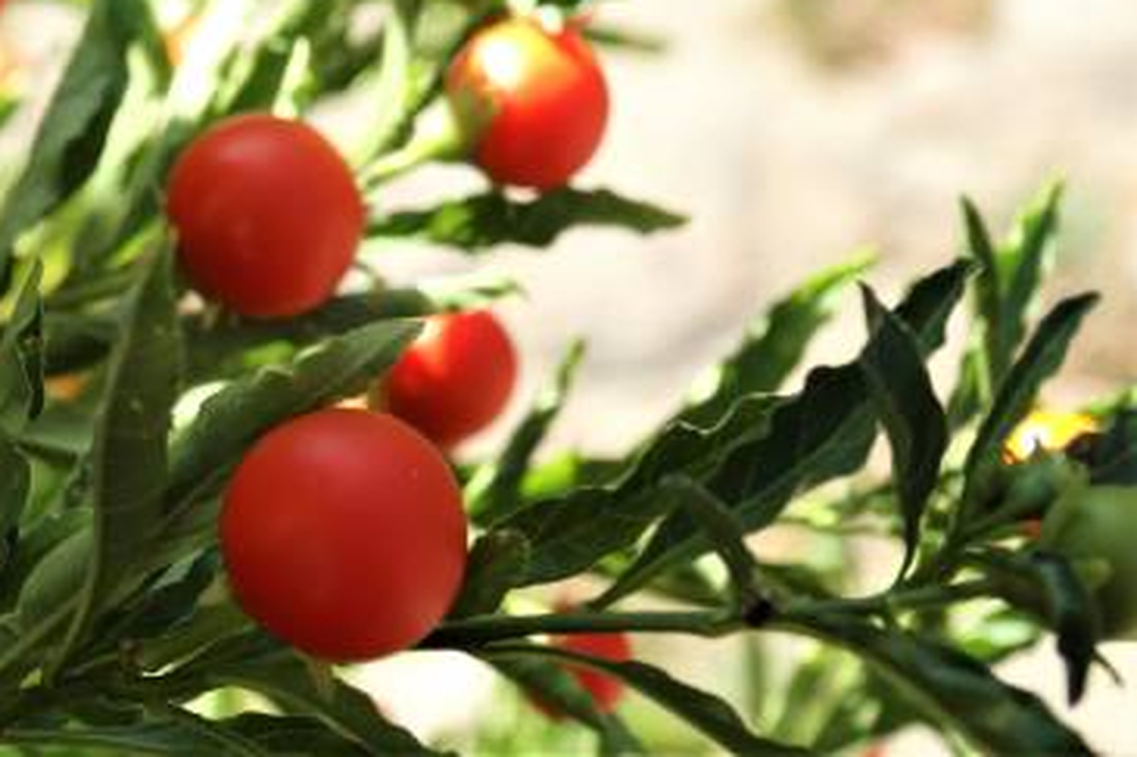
- What's the round red fruit near [344, 534]'s width, in inches?
- 0.6 inches
- Where along the depth axis is the round red fruit near [344, 534], counting from the camera, in inches?
- 8.4 inches
